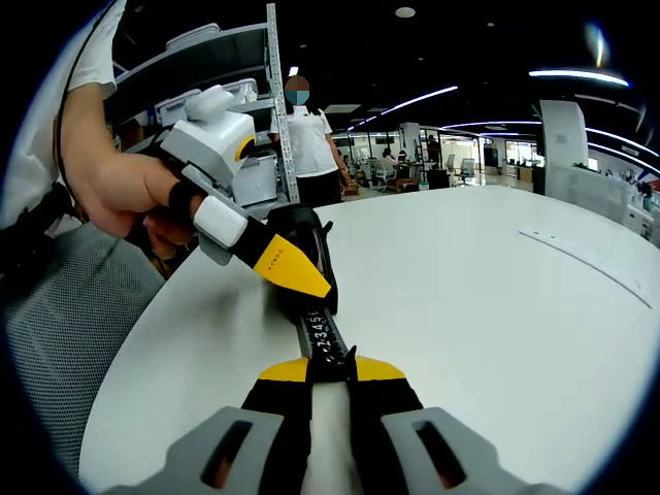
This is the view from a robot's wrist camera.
Measured from the camera, the blade at (323, 334) is 125 mm away.
From the camera's viewpoint, the closer of the spot at (509, 269) and the spot at (404, 344) is the spot at (404, 344).
From the viewpoint of this photo, the spot at (195, 205) is 120 mm away.
The distance from the camera to the spot at (494, 210) minus the distance to the spot at (245, 267) comes out to 101 mm.
The spot at (272, 129) lies at roughly 1132 mm from the camera.
The spot at (447, 162) lies at roughly 4594 mm from the camera.
The distance from the blade at (323, 334) to the spot at (509, 269) is 207 mm.
